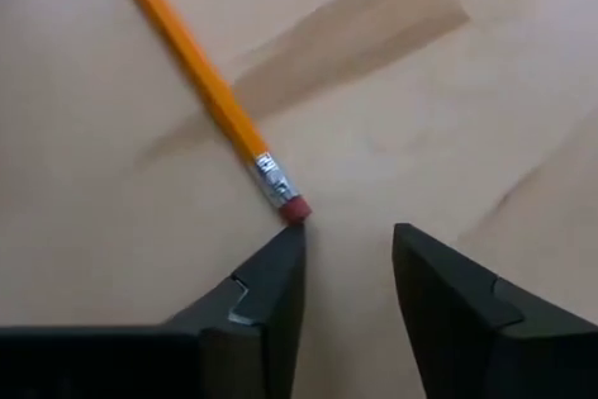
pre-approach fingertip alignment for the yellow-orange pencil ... 4 centimetres to the left, then 3 centimetres up
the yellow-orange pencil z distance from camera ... 11 centimetres
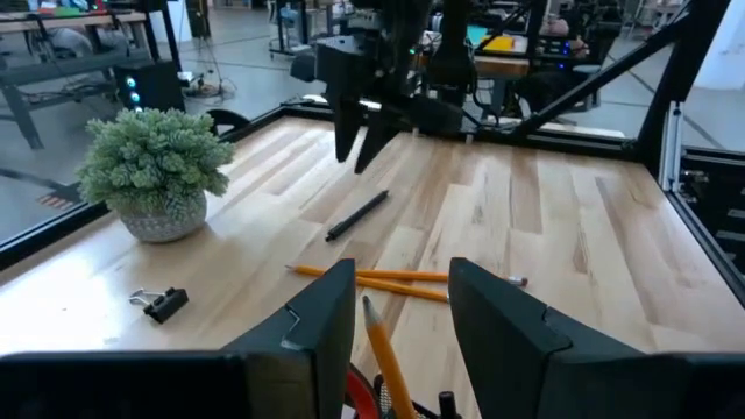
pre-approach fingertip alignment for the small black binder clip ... 20 centimetres to the left, then 14 centimetres down
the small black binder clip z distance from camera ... 34 centimetres
